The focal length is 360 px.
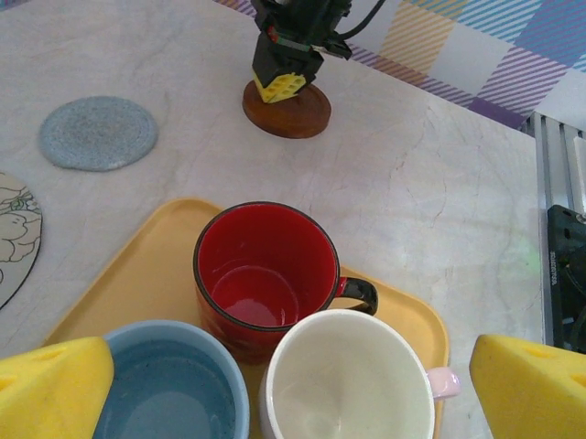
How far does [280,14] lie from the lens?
34.5 centimetres

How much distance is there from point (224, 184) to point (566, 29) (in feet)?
1.681

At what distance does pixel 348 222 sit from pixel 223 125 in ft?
0.584

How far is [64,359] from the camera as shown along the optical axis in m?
0.077

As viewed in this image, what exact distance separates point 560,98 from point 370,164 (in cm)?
36.7

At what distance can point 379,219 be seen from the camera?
37.1 cm

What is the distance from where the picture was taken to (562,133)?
21.72 inches

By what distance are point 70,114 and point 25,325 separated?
0.218 m

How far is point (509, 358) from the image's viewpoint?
0.258 feet

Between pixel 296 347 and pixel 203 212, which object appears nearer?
pixel 296 347

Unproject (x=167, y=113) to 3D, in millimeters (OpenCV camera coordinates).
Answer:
(-134, -119, 399)

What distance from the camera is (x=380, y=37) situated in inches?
23.00

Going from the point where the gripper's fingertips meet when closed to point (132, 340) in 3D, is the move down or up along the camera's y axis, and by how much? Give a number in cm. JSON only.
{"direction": "down", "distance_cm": 2.7}

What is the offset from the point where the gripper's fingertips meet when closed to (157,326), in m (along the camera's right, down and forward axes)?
(-0.067, 0.019, 0.090)

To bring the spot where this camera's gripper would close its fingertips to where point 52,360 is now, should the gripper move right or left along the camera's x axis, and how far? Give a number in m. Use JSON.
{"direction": "left", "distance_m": 0.051}

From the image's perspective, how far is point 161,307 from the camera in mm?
271

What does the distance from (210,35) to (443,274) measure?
44.3 cm

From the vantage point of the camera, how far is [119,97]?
0.399 metres

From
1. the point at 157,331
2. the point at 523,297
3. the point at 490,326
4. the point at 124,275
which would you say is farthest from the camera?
the point at 523,297

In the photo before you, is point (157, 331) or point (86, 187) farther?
point (86, 187)

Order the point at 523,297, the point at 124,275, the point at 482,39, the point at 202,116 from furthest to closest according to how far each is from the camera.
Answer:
the point at 482,39 → the point at 202,116 → the point at 523,297 → the point at 124,275

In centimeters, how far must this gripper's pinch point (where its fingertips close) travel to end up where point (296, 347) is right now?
10.8

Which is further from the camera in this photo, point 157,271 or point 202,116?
point 202,116

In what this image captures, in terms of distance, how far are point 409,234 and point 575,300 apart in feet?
0.548

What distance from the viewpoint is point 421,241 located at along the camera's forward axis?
364mm

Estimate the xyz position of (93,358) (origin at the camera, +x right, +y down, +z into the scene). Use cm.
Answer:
(-4.7, 3.3, 8.6)

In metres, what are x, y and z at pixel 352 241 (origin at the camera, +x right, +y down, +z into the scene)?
(0.062, 0.020, 0.347)
